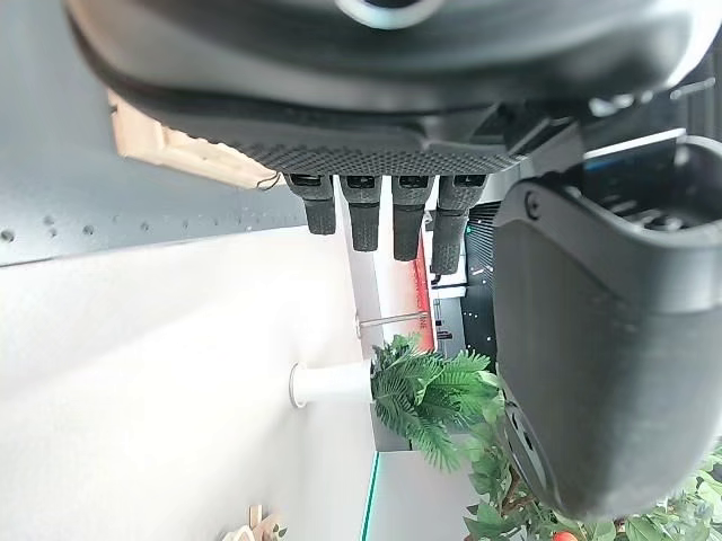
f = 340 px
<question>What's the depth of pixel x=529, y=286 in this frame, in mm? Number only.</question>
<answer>73</answer>
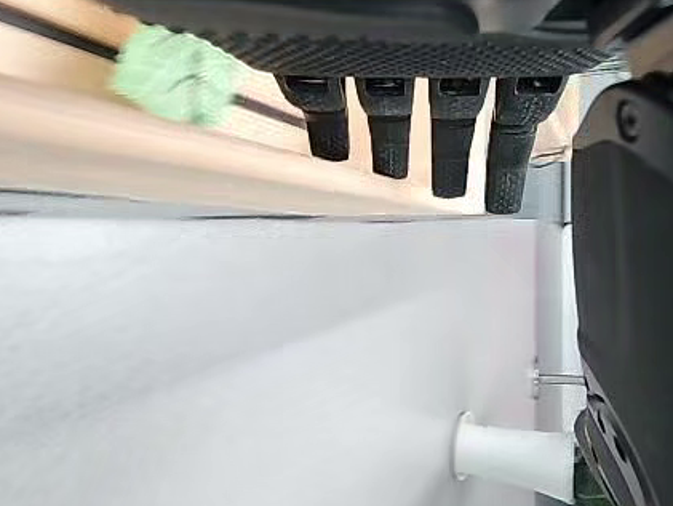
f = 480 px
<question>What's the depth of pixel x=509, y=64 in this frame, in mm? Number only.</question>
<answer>71</answer>
